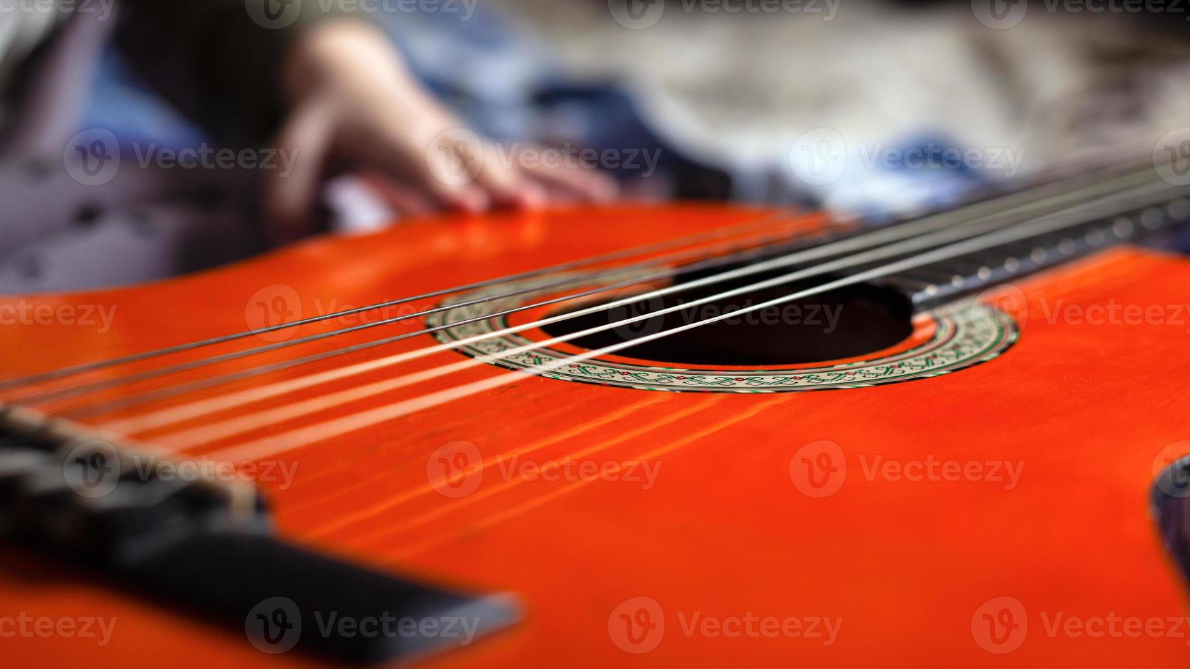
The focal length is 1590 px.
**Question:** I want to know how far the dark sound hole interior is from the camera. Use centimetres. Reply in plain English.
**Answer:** The photo places the dark sound hole interior at a depth of 34.4 cm.

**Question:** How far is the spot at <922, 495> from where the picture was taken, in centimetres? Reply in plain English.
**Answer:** From the viewpoint of this photo, the spot at <922, 495> is 26.8 cm away.

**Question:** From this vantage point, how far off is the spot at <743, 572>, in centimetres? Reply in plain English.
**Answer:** The camera is separated from the spot at <743, 572> by 25.0 cm.

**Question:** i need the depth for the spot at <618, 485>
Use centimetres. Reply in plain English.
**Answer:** Relative to the camera, the spot at <618, 485> sits at a depth of 26.9 cm.

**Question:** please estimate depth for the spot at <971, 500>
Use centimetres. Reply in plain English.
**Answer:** The estimated depth of the spot at <971, 500> from the camera is 26.7 cm.

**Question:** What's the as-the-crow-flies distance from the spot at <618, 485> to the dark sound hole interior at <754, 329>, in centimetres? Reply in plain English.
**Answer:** The actual distance between the spot at <618, 485> and the dark sound hole interior at <754, 329> is close to 8.5 cm.

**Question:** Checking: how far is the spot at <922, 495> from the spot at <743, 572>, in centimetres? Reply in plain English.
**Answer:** The distance of the spot at <922, 495> from the spot at <743, 572> is about 3.8 cm.

